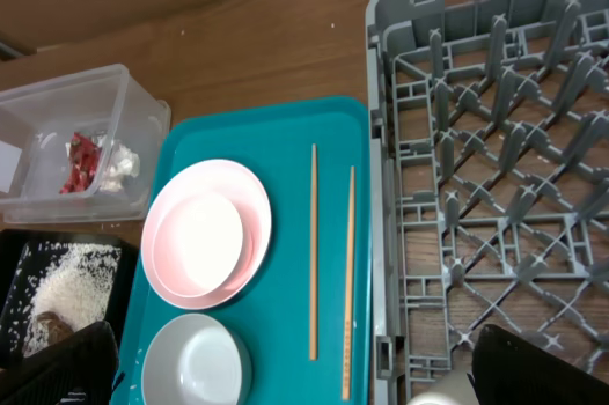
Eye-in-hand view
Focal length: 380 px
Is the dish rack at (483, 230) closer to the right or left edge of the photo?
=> right
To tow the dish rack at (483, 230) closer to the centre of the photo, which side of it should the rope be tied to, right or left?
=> left
